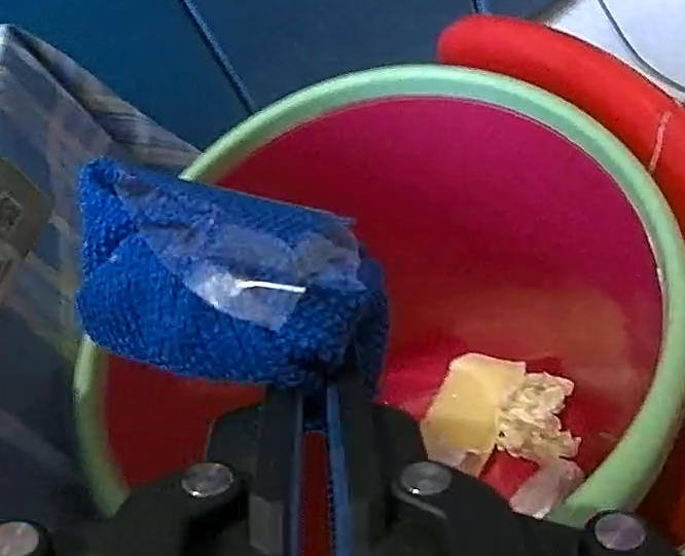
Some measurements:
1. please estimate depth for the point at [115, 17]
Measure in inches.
Close to 24.7 in.
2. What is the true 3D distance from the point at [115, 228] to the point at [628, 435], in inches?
roughly 5.6 in
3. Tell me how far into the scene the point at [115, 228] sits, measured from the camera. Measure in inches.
Around 4.7 in.
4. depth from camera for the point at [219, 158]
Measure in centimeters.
The point at [219, 158] sits about 30.2 cm away.
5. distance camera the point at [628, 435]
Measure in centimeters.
Around 16.1 cm.
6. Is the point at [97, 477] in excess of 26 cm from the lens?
nope
